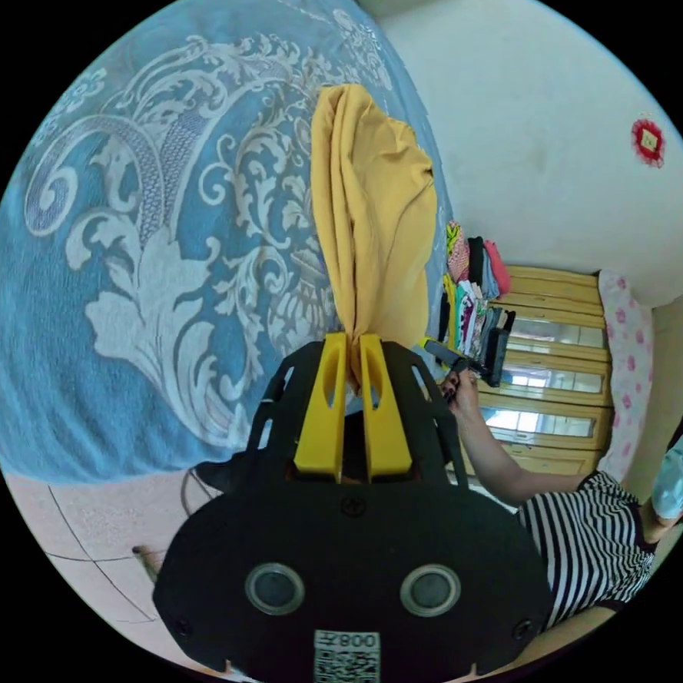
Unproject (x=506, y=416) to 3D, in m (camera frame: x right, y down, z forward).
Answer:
(1.432, 0.653, 1.471)

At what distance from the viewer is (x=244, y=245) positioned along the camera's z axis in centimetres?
12.6

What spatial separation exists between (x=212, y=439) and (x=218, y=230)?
0.424 ft

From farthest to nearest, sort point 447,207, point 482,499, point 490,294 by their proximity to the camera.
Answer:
point 490,294, point 447,207, point 482,499

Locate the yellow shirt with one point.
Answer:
(372, 214)

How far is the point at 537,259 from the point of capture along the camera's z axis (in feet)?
4.239

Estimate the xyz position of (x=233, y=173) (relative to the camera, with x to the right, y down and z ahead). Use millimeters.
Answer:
(-71, -107, 104)

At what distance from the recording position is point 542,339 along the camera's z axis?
52.63 inches

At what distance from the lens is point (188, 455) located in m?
0.104

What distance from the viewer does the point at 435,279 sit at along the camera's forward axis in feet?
2.411

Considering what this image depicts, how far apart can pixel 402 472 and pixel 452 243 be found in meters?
1.179

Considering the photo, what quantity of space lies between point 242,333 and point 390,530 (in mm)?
131

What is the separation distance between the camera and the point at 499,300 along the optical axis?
60.20 inches

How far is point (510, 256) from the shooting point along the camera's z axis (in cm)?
141.9

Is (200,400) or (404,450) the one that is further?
(200,400)

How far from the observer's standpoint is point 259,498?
0.156 feet

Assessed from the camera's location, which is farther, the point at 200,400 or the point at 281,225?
the point at 281,225

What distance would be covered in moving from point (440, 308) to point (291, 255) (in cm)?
86.5
